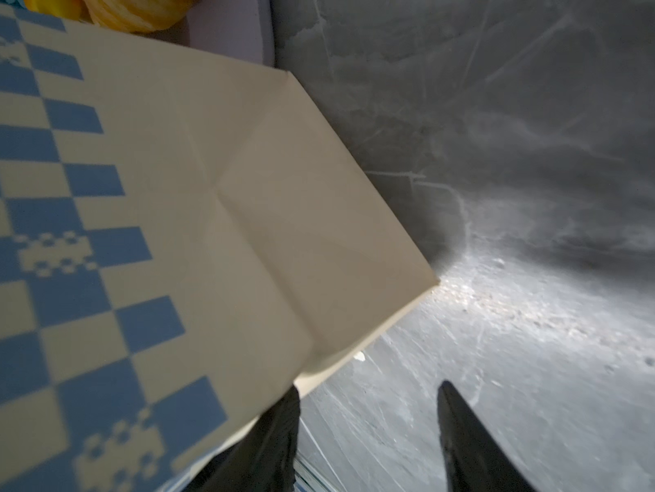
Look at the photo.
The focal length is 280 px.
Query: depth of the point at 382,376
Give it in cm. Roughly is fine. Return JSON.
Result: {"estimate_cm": 20}
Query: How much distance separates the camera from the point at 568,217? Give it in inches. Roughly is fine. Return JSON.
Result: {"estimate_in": 4}
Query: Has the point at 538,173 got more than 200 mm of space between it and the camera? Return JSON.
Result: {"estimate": false}
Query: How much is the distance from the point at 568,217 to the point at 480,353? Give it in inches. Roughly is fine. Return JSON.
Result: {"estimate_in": 3}
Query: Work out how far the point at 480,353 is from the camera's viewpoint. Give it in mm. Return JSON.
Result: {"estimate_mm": 138}
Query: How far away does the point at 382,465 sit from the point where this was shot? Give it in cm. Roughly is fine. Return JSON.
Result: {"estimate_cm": 24}
